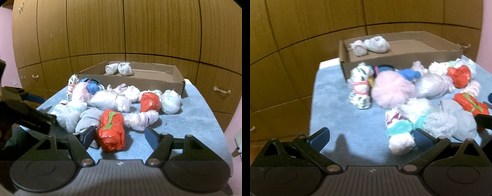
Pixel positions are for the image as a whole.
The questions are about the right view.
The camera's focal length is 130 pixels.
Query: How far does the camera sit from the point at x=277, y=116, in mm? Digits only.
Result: 516
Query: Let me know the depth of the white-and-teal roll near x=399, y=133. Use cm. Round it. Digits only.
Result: 14
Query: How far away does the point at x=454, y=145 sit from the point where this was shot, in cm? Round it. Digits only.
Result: 8
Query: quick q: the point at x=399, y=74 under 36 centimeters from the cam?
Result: yes
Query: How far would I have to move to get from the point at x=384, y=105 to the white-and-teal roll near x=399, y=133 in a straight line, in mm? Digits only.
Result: 53
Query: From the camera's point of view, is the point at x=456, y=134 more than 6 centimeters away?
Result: yes
